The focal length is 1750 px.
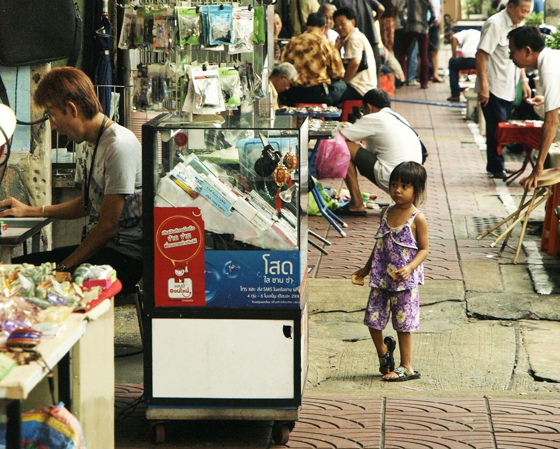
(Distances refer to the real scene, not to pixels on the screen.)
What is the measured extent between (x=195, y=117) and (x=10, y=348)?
641cm

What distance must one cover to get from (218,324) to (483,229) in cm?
983

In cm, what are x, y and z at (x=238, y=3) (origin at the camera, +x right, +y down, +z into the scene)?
(-30, -155, 1234)

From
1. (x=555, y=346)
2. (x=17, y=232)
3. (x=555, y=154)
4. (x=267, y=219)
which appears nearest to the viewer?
(x=267, y=219)

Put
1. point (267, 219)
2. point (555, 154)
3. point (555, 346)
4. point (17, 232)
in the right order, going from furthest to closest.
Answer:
point (555, 154) > point (555, 346) > point (17, 232) > point (267, 219)

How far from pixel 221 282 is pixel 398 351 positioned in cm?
358

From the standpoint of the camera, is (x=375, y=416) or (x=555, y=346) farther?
(x=555, y=346)

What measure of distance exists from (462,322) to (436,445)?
4.22 m

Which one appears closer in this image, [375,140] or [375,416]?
[375,416]

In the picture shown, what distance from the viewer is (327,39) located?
83.6 ft

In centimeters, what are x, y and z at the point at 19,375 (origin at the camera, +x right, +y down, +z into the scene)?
(-76, 44, 512)

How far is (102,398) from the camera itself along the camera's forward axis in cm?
698

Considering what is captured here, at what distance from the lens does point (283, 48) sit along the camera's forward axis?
25.4 meters

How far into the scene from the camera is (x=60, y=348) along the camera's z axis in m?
5.59

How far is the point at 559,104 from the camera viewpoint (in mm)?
15211

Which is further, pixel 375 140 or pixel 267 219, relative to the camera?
pixel 375 140

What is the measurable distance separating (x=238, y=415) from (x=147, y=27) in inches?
171

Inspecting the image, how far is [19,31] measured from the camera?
1187 centimetres

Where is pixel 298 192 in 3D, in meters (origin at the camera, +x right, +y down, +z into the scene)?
(0.08, -0.14, 7.89)

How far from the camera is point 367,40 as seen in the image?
24.1m

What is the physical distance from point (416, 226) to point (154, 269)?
242 centimetres

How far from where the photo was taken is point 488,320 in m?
12.4

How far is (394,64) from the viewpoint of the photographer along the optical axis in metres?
36.5
